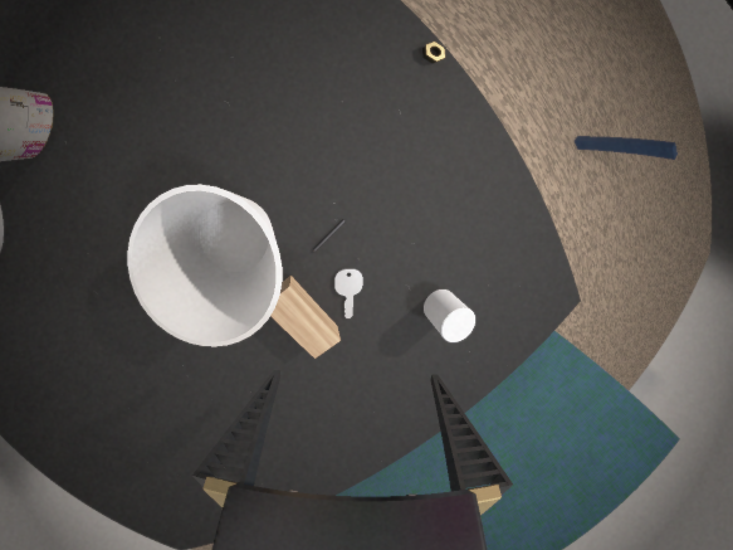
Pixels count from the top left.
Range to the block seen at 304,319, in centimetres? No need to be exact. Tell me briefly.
From the viewpoint of this photo, the block seen at 304,319 is 22 cm away.

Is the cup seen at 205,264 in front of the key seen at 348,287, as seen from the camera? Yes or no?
Yes

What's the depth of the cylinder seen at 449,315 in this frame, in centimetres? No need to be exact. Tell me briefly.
The distance between the lens and the cylinder seen at 449,315 is 23 cm.

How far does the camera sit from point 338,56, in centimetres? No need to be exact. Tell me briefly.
Measured from the camera, point 338,56 is 18 cm away.

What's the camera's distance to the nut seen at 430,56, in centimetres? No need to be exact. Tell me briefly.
Along the camera's viewing axis, the nut seen at 430,56 is 18 cm out.

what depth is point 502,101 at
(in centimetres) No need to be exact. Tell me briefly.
The range from the camera to point 502,101 is 110 cm.

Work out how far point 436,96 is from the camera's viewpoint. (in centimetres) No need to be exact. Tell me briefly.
The z-distance from the camera to point 436,96 is 20 cm.

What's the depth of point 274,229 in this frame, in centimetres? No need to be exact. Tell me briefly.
Point 274,229 has a depth from the camera of 22 cm.

